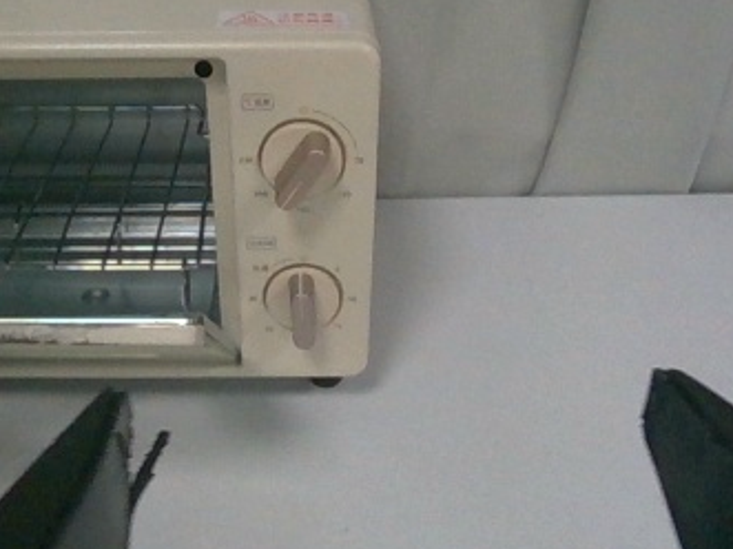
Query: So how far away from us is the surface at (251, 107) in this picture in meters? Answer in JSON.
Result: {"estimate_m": 0.357}
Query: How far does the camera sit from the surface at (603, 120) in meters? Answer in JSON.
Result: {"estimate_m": 0.610}
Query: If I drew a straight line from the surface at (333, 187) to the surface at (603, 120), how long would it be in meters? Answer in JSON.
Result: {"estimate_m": 0.299}
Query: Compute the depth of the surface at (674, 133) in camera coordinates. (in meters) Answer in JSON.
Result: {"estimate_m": 0.623}
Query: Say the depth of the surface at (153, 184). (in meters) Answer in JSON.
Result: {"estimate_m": 0.557}
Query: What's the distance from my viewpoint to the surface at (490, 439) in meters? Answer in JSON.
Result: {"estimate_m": 0.464}
